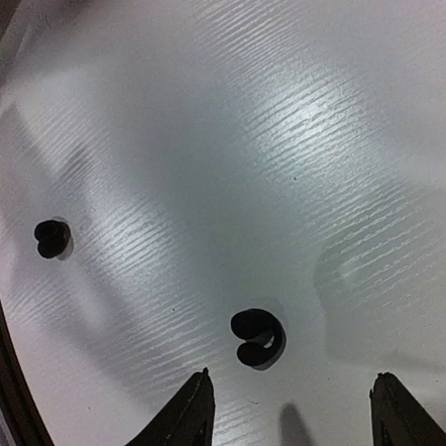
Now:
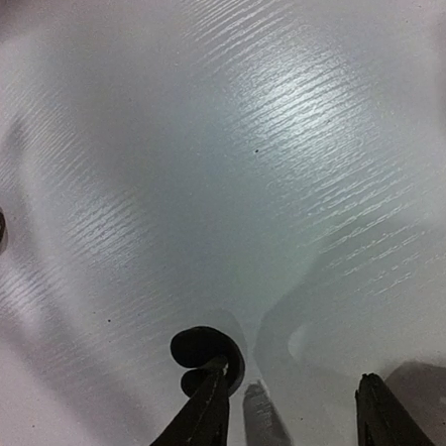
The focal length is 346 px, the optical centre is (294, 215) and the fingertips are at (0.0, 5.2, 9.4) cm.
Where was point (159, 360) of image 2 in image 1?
[214, 339]
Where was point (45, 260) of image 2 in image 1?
[109, 263]
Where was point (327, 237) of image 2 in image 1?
[347, 241]
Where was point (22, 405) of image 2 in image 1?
[79, 388]
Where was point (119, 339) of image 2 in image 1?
[181, 324]
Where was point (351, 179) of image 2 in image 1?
[364, 199]
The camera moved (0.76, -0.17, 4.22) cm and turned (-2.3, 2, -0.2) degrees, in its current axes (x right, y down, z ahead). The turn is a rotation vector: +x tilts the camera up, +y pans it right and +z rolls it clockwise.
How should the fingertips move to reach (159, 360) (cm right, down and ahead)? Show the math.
Match in image 1: (214, 339)
Lens distortion: too large to triangulate
Estimated depth ≈ 11.9 cm
Right of the camera ≈ -5.2 cm
Down from the camera ≈ 5.6 cm
From the fingertips = (right, down, depth) - fingertips = (-5.2, 5.6, 11.9) - (0.0, 5.2, 9.4) = (-5.2, 0.4, 2.5) cm
Is that point where the fingertips would close? no
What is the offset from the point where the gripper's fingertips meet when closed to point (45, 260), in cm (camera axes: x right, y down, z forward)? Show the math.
Match in image 1: (109, 263)
Lens distortion: too large to triangulate
Estimated depth ≈ 13.5 cm
Right of the camera ≈ -11.9 cm
Down from the camera ≈ 2.2 cm
From the fingertips = (right, down, depth) - fingertips = (-11.9, 2.2, 13.5) - (0.0, 5.2, 9.4) = (-11.9, -3.0, 4.1) cm
Is that point where the fingertips would close? no
